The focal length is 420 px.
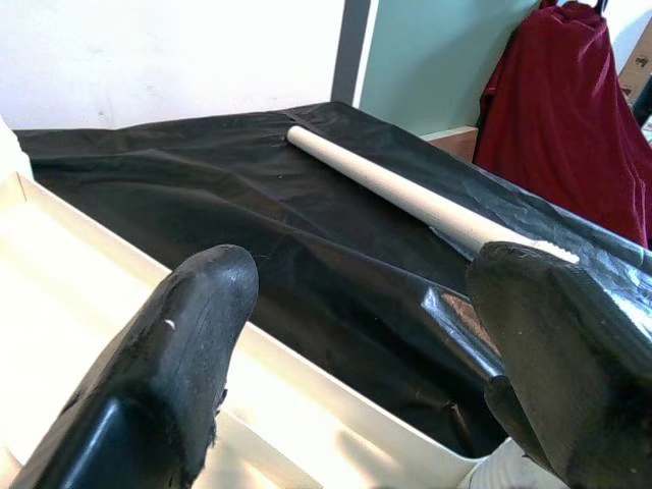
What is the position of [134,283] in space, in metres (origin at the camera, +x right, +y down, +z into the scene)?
(-0.131, 0.027, 0.277)

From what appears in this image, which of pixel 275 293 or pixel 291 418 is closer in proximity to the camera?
pixel 291 418

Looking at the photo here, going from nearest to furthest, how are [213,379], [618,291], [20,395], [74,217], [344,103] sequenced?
[213,379] → [20,395] → [74,217] → [618,291] → [344,103]

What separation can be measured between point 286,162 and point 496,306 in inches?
18.73

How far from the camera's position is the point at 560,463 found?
0.228 feet

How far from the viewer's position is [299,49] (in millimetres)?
683

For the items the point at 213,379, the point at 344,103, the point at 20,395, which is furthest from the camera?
the point at 344,103

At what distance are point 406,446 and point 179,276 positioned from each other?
0.612 feet

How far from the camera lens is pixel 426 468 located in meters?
0.214

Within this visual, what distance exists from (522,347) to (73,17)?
1.879ft

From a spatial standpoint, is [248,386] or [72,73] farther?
[72,73]

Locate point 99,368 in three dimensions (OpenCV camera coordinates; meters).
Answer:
(-0.033, 0.018, 0.059)

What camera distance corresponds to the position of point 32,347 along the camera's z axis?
0.772 ft

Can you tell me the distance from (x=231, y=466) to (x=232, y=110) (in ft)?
1.858

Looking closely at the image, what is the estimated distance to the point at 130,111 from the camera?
55.2 centimetres

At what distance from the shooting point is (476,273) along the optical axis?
0.327ft

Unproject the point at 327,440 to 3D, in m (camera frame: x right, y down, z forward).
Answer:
(-0.002, 0.106, 0.220)

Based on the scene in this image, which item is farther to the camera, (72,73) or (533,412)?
(72,73)

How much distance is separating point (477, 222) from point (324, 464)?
27.4cm

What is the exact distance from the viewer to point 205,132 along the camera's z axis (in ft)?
1.946

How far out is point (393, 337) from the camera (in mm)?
289

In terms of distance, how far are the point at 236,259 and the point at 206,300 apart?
0.022 meters

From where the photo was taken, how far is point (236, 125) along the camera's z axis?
0.638m
